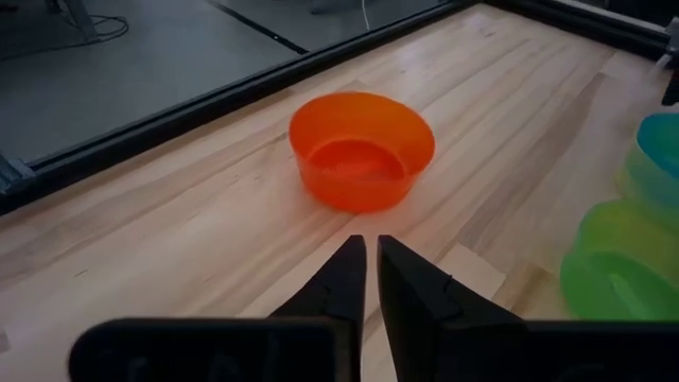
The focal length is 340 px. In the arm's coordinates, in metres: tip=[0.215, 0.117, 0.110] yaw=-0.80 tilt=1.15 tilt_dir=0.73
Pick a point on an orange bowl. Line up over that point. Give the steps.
Orange bowl: at (362, 138)
Going straight down, the gripper lands at: (339, 380)
Offset right in the image: about 0.019 m
Offset up in the image: about 0.215 m
Image right, in the arm's axes = (cos(yaw), sin(yaw)) = (cos(-0.80), sin(-0.80)) = (0.697, -0.717)
Image up, in the arm's axes = (-sin(yaw), cos(yaw)) = (0.717, 0.697)
Move = offset right * image right + offset up * image up = 0.019 * (0.697, -0.717) + 0.215 * (0.717, 0.697) = (0.167, 0.136) m
Goal = tip + move = (0.215, 0.117) + (0.167, 0.136) = (0.382, 0.253) m
Length of the move = sqrt(0.167^2 + 0.136^2) = 0.215 m
Lined up already (within 0.02 m)? 0.215 >= 0.02, so no
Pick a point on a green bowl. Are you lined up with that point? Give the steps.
Green bowl: at (621, 261)
Going straight down, the gripper lands at: (339, 380)
Offset right in the image: about 0.214 m
Offset up in the image: about 0.084 m
Image right, in the arm's axes = (cos(yaw), sin(yaw)) = (cos(-0.80), sin(-0.80)) = (0.697, -0.717)
Image up, in the arm's axes = (-sin(yaw), cos(yaw)) = (0.717, 0.697)
Move = offset right * image right + offset up * image up = 0.214 * (0.697, -0.717) + 0.084 * (0.717, 0.697) = (0.209, -0.095) m
Goal = tip + move = (0.215, 0.117) + (0.209, -0.095) = (0.424, 0.022) m
Length of the move = sqrt(0.209^2 + (-0.095)^2) = 0.230 m
Lined up (within 0.02 m)? 0.230 >= 0.02, so no
